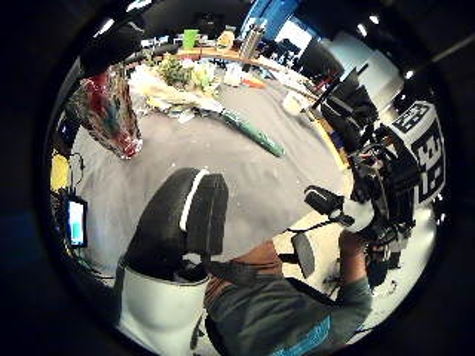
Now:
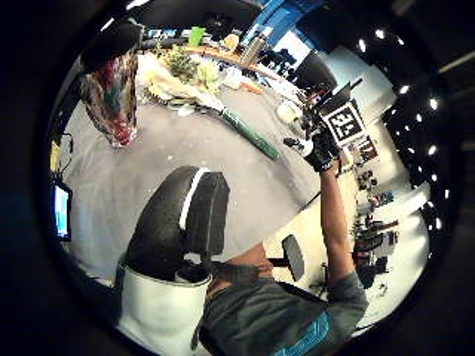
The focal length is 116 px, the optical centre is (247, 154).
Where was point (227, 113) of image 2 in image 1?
[227, 114]
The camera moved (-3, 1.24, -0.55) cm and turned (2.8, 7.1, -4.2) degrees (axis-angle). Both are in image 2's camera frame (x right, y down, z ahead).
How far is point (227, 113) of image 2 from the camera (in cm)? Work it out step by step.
Match in image 1: (227, 114)
Lens distortion: small
Without the rotation = (227, 114) rotated by (-2.8, -7.1, 4.2) degrees = (215, 117)
Parallax in x = 215 - 227 = -12 px
Pixels from centre = 215 - 247 = -32 px
Depth = (focal length * move right - pixels from centre * move ahead) / parallax = (116 * (-3) - (-32) * (-0.55)) / (-12) = (-348 - 17.6) / (-12) = -365.6 / (-12) = 30.5 cm
